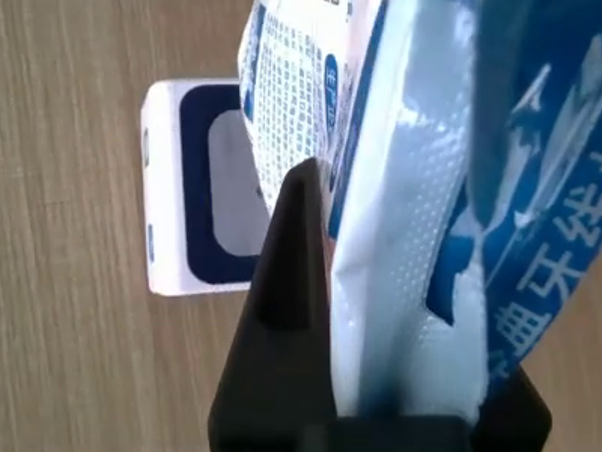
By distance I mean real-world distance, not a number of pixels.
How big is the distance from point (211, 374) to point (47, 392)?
0.073 meters

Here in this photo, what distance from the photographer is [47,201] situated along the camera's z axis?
0.226m

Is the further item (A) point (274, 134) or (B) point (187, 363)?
(B) point (187, 363)

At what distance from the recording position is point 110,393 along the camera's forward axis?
0.230m

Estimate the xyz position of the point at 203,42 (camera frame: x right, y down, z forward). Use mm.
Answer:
(-50, -96, 254)

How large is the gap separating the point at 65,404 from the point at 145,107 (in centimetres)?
14.1

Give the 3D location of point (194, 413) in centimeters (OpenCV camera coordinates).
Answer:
(-5.1, 9.0, 24.1)

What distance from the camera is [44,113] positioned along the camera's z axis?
228 millimetres

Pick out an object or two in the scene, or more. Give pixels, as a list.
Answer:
- scanner (194, 187)
- packet (450, 198)

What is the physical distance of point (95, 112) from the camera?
23.5 cm

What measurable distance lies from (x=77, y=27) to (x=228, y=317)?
16.0 centimetres

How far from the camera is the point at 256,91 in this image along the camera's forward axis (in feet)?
0.483

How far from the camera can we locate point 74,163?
0.757ft

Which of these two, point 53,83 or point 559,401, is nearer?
point 53,83

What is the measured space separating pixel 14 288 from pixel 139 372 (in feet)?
0.222

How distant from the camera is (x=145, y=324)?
0.236m

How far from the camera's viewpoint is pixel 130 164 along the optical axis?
239 millimetres
